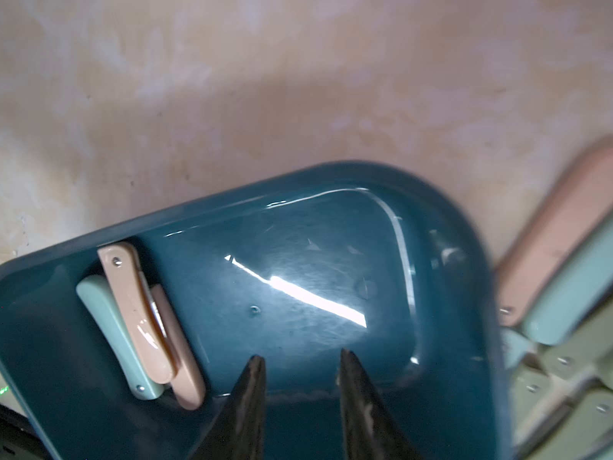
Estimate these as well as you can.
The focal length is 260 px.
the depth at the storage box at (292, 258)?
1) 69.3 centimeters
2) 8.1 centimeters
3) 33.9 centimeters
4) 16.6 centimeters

4) 16.6 centimeters

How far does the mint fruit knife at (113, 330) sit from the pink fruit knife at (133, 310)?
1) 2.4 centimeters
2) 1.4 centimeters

1) 2.4 centimeters

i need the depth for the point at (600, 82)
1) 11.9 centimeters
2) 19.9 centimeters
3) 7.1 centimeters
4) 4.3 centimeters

1) 11.9 centimeters

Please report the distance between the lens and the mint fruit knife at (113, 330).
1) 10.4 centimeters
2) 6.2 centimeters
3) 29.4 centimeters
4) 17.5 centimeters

4) 17.5 centimeters

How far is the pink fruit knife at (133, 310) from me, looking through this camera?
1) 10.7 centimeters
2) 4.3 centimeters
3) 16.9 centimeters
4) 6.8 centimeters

3) 16.9 centimeters

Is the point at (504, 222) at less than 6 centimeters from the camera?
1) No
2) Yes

1) No

